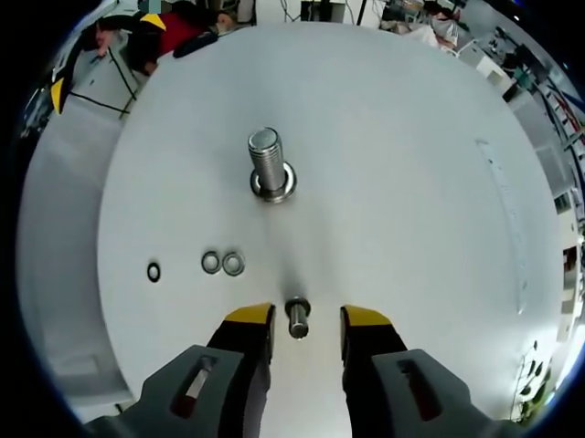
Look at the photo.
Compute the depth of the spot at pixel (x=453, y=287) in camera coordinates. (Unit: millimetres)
141 mm

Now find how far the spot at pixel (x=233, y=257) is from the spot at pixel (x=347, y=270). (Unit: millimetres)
90 mm

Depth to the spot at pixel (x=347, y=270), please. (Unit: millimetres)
145 mm

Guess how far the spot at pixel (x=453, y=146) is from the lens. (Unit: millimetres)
186 mm

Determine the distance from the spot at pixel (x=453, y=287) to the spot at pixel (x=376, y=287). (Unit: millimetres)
94 mm

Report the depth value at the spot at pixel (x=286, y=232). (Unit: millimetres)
152 mm

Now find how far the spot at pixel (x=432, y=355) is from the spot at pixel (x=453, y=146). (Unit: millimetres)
255 mm

